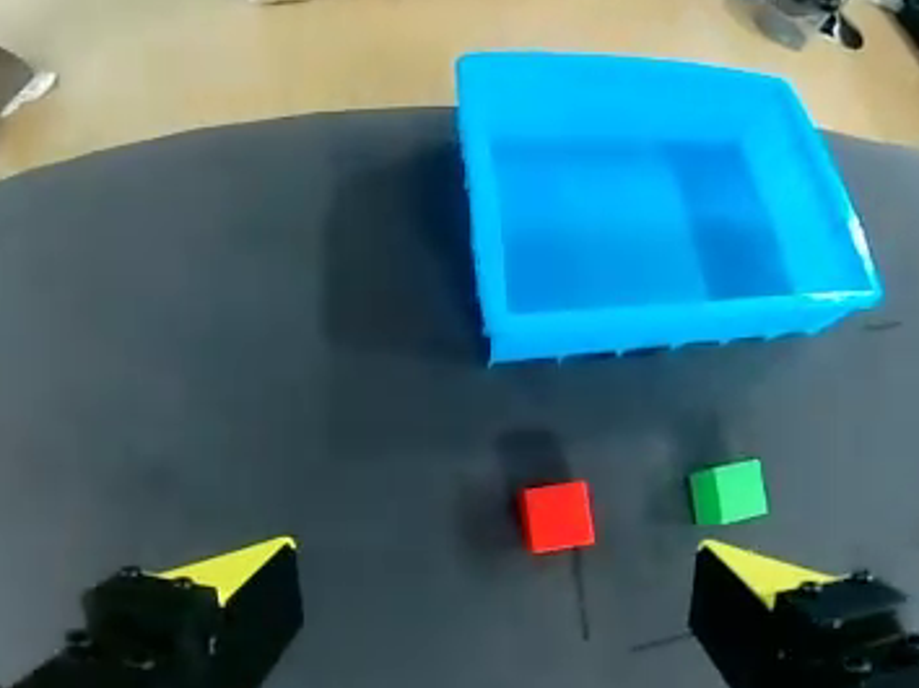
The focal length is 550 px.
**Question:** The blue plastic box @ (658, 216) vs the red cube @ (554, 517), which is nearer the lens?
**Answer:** The red cube.

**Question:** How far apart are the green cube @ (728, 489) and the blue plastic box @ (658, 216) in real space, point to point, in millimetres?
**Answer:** 175 millimetres.

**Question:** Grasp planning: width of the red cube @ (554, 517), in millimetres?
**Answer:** 35 millimetres.

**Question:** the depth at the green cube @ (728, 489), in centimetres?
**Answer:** 25.4 centimetres.

